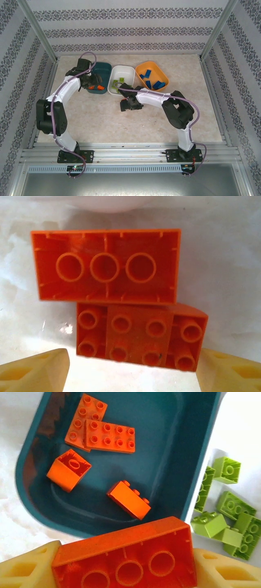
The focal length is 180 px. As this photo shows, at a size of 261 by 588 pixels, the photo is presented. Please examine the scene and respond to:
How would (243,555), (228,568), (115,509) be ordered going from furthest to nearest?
(243,555)
(115,509)
(228,568)

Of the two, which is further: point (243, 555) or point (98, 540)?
point (243, 555)

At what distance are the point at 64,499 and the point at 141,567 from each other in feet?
0.51

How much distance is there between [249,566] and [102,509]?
172 millimetres

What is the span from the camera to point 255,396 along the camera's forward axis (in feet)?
0.74

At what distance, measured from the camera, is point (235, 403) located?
0.24m

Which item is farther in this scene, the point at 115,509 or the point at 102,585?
the point at 115,509

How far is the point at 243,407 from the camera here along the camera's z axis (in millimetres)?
243

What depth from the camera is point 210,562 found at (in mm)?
74

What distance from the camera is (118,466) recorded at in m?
0.23

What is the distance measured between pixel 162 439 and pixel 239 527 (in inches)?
6.63

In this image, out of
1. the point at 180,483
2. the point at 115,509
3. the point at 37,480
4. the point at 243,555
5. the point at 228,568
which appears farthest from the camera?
the point at 243,555

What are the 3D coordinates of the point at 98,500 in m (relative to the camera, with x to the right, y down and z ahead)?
(-0.041, 0.013, 0.220)

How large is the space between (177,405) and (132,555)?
0.786 ft

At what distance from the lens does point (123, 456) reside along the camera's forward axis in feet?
0.76

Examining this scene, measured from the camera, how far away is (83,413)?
20.9 cm

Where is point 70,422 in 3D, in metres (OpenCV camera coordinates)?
(-0.072, -0.081, 0.209)

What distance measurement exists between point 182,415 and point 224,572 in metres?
0.23

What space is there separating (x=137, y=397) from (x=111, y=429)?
0.07 meters

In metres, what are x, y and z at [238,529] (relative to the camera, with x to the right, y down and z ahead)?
(0.156, 0.058, 0.253)

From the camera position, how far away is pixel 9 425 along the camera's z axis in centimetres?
19.8

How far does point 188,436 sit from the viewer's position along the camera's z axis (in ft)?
0.73

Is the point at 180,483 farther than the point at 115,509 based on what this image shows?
No
